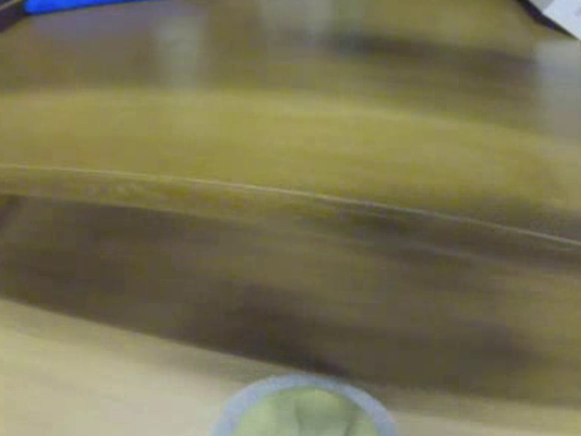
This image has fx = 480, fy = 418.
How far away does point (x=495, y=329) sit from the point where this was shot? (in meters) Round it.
0.20
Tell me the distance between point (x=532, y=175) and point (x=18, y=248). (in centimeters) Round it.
26
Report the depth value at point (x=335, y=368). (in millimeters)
193
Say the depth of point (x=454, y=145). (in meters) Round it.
0.13
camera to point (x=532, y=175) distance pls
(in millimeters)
117
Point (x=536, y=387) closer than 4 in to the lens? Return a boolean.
False
